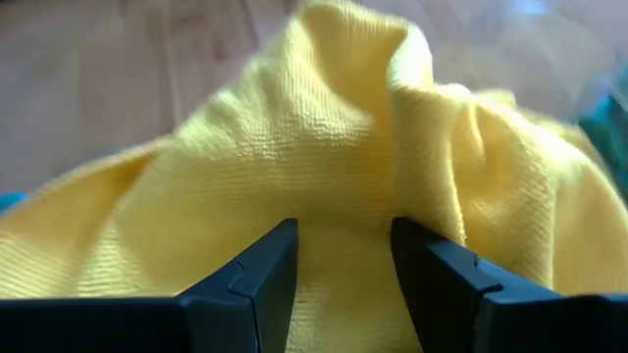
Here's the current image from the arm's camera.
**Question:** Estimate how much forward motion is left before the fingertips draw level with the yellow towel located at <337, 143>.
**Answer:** 0.006 m.

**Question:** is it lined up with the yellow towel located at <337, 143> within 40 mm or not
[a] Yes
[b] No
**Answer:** [a] Yes

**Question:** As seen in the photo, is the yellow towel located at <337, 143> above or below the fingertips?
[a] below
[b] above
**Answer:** [b] above

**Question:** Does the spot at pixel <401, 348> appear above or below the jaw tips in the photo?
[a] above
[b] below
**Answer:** [b] below

